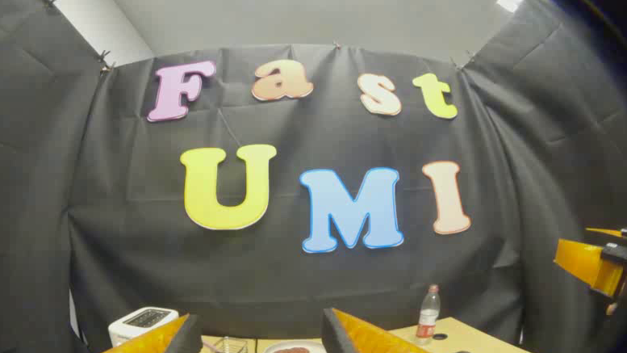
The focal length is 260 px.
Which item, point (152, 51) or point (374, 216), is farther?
point (152, 51)

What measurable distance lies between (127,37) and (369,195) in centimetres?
271.5

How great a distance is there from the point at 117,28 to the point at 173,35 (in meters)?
0.68

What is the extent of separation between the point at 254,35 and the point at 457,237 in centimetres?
271.6

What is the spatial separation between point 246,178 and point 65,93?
96.8 cm

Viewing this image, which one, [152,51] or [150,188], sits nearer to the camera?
[150,188]

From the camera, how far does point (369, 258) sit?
33.94 inches

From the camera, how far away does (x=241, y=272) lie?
0.79 meters

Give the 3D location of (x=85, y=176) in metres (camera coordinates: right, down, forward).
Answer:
(-0.935, -0.032, 0.765)

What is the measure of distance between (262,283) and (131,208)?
58.8cm

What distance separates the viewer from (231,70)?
41.77 inches

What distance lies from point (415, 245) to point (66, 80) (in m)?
1.70

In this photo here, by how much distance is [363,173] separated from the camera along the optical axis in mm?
975

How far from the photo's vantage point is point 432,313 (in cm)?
63.8

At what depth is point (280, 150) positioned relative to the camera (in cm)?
95.4

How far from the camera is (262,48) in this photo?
1131 millimetres

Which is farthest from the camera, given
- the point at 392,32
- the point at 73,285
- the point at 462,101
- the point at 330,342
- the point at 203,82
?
the point at 392,32

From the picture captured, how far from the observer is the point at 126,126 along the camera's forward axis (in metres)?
0.89

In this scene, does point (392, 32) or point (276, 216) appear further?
point (392, 32)

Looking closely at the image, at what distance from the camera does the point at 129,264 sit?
0.71 metres

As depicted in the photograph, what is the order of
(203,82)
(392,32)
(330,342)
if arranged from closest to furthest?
(330,342)
(203,82)
(392,32)

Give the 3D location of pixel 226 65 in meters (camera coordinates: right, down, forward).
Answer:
(-0.376, -0.606, 1.070)

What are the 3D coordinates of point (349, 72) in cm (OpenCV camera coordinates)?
(18.8, -55.1, 112.0)
